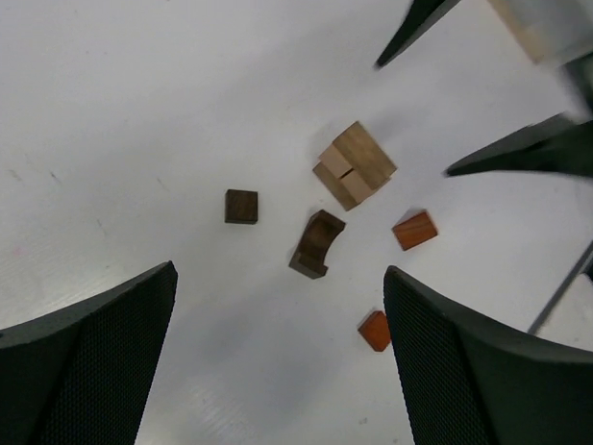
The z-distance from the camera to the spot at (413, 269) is 42.5 centimeters.
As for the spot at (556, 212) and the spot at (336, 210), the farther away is the spot at (556, 212).
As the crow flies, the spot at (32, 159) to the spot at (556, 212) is 63.8 centimeters.
